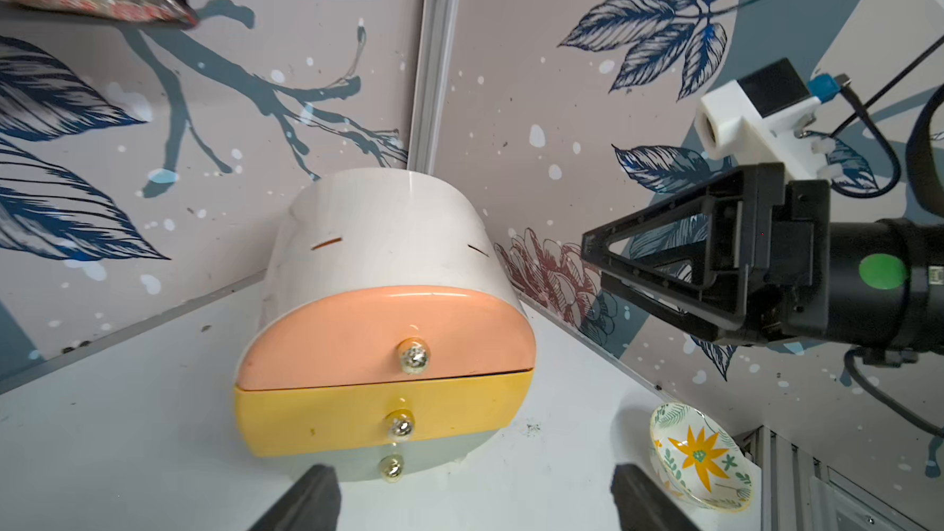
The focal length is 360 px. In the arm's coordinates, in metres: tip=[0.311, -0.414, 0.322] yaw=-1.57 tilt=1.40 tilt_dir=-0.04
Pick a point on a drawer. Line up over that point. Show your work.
Drawer: at (385, 329)
Spot straight below the gripper: below the picture
Gap right in the picture ≈ -0.043 m
Gap up in the picture ≈ 0.125 m
Picture right, in the arm's axes = (cos(yaw), sin(yaw)) = (cos(-1.57), sin(-1.57)) = (0.001, -1.000)
Picture up, in the arm's axes = (-sin(yaw), cos(yaw)) = (1.000, 0.001)
Move = gap right · picture right + gap up · picture up = -0.043 · (0.001, -1.000) + 0.125 · (1.000, 0.001) = (0.125, 0.043) m
Target = tip + move = (0.311, -0.414) + (0.125, 0.043) = (0.436, -0.371) m
Distance to move = √(0.125² + 0.043²) = 0.132 m
Lined up already (within 0.02 m)? 0.132 ≥ 0.02, so no
